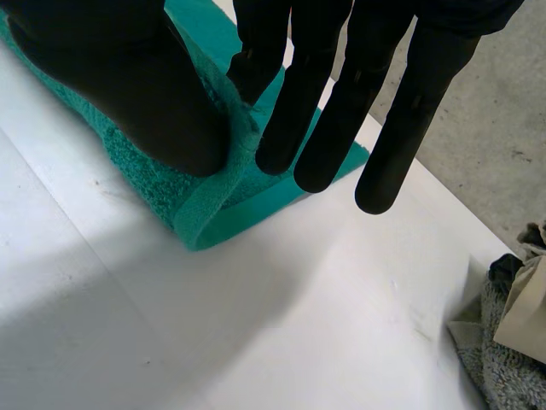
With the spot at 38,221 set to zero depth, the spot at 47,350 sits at -2.4 cm.
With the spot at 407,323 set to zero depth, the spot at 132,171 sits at -6.9 cm.
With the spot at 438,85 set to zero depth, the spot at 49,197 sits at 3.7 cm.
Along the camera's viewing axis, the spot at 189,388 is 13.1 cm out.
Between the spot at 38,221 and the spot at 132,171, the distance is 4.4 cm.
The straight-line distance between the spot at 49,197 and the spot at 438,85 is 16.2 cm.
